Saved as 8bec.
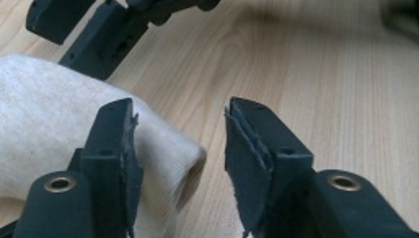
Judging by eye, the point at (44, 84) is 115 mm from the camera.
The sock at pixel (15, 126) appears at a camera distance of 112 mm.
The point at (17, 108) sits 113 mm from the camera.
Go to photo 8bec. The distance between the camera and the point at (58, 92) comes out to 111 mm.
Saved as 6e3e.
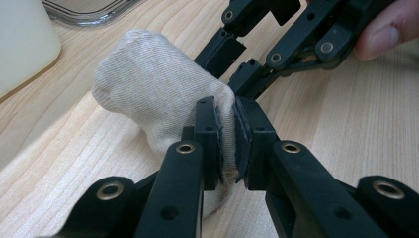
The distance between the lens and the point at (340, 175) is 129 mm.
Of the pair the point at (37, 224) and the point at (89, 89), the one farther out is the point at (89, 89).
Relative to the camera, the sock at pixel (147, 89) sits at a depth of 88 mm.
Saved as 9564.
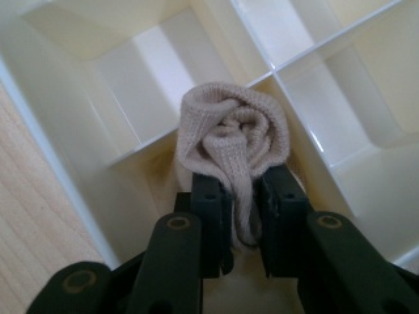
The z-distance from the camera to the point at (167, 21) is 142 mm.
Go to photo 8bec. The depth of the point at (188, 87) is 197 mm.
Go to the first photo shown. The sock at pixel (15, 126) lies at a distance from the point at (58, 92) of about 20 mm.
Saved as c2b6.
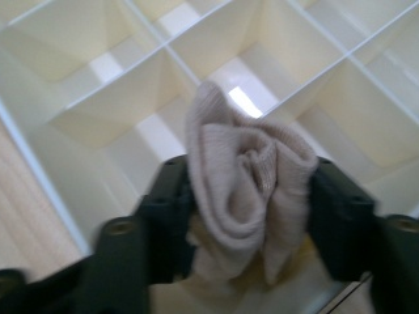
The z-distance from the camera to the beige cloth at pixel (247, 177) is 91 mm.
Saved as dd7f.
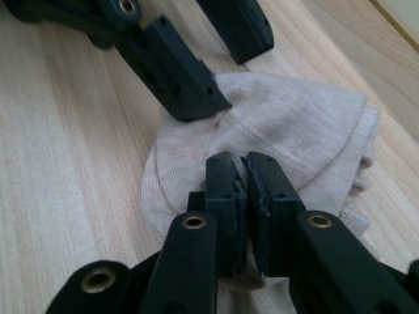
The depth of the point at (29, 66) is 147 mm.
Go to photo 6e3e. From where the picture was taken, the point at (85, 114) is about 140 mm away.
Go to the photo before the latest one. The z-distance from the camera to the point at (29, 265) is 159 mm.
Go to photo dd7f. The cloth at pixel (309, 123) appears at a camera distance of 90 mm.
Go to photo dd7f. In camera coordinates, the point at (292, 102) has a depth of 91 mm.
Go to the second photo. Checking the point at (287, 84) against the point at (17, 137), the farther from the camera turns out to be the point at (287, 84).
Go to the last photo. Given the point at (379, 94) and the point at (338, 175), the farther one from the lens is the point at (379, 94).
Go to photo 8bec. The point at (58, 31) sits 171 mm from the camera.
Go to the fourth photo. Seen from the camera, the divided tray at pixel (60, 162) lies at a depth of 114 mm.
